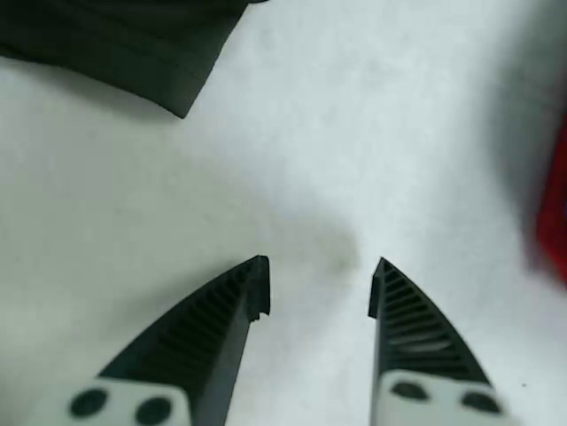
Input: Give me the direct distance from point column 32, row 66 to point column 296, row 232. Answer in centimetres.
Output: 9.2
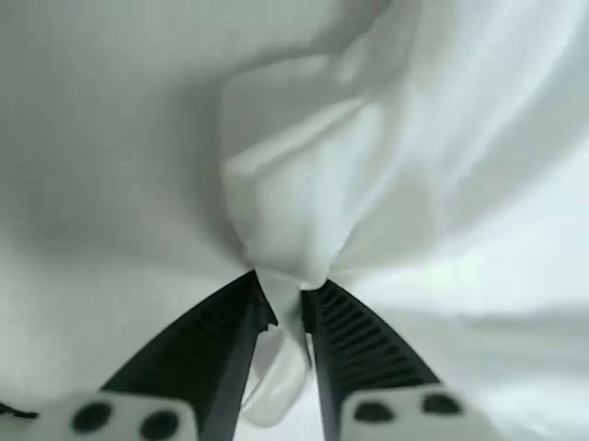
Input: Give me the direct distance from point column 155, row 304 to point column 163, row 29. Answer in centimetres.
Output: 7.5
